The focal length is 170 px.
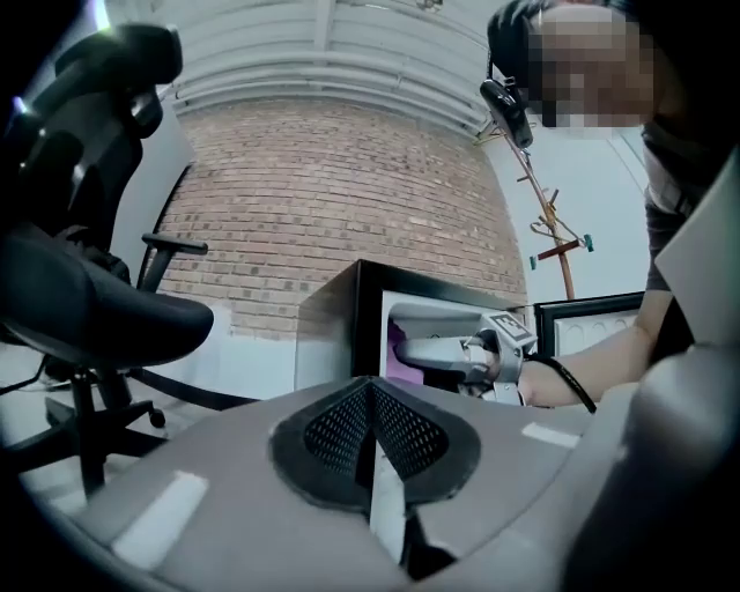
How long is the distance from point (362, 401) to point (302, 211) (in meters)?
0.98

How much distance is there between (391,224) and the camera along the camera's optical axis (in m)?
0.95

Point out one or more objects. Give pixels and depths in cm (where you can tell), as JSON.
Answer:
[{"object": "office chair", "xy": [93, 301]}, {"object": "fridge", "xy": [347, 324], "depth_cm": 12.4}, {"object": "cloth", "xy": [402, 371], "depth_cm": 17.8}]

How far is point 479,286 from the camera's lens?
101.2 cm

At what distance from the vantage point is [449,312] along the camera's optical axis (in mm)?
185

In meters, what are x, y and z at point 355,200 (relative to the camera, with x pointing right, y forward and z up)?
(-0.078, 0.930, 0.543)

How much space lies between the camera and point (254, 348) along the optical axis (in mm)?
687

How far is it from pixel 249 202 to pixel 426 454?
116.6 centimetres

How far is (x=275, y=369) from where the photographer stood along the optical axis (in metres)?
0.68

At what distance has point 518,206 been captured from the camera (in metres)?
1.17

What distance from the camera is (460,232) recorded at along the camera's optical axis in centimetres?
105.7

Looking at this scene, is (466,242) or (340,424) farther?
(466,242)

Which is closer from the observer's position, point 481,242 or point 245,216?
point 245,216

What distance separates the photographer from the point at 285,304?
2.484 ft

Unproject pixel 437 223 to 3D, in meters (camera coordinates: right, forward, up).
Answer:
(0.435, 1.025, 0.455)

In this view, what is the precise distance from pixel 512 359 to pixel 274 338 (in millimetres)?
822

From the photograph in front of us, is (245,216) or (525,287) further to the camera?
(525,287)

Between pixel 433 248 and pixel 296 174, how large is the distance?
3.061 ft
